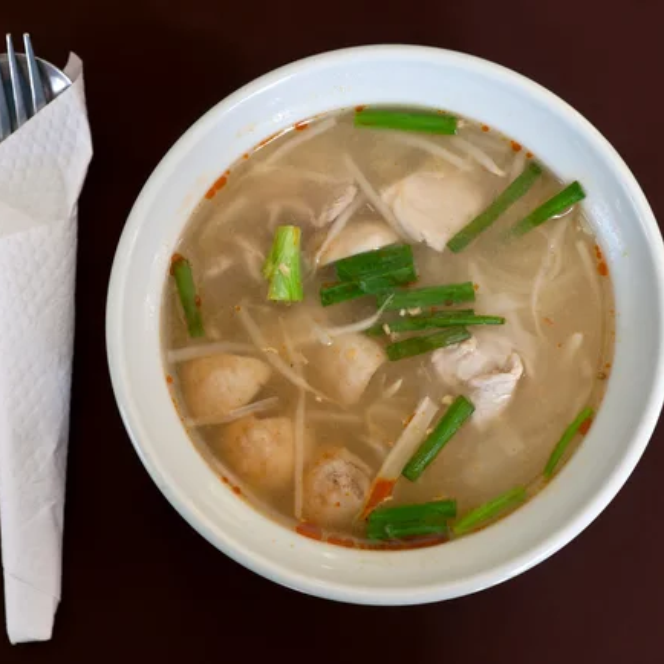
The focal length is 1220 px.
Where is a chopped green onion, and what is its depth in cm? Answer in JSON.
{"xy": [436, 322], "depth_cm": 39.5}
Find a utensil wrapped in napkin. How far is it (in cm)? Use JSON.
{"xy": [32, 338], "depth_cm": 39.2}
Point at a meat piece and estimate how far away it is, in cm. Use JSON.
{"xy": [433, 205], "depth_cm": 40.4}
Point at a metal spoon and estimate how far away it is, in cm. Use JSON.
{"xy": [16, 89], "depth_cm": 39.9}
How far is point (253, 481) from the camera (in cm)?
39.4
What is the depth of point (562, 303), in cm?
40.5
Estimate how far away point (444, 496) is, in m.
0.395
